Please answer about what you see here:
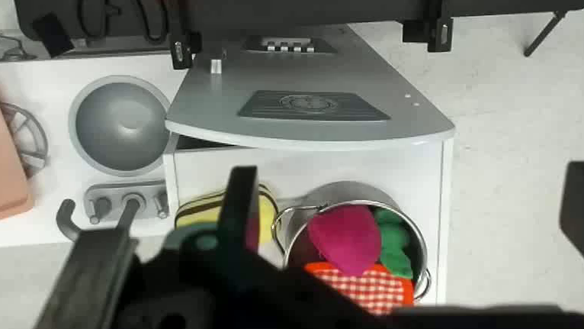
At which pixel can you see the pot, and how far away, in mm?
[351,191], 479 mm

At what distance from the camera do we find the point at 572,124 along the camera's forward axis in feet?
4.431

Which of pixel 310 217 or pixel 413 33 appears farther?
pixel 413 33

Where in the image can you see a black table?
(321, 5)

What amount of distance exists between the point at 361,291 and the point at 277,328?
40.3cm

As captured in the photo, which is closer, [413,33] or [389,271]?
[389,271]

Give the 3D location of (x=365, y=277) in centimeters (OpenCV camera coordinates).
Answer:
(6.3, 9.5, 47.9)

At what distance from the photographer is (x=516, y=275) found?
1.523 metres

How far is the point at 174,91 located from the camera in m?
0.855

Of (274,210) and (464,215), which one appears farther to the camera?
(464,215)

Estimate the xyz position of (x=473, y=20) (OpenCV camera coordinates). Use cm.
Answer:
(41.3, -32.7, 124.3)

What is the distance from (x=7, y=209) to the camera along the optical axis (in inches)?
35.04

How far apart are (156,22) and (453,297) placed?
124.9 centimetres

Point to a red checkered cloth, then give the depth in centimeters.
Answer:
(370, 287), 47.9 centimeters

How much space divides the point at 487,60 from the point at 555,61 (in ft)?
0.538

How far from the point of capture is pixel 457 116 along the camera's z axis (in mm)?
1334

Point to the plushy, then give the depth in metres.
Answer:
[346, 237], 0.443 metres

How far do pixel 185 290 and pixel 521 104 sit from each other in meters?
1.351

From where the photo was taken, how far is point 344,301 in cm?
9.2

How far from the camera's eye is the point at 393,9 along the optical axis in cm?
56.8

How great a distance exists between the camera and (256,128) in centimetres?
45.7
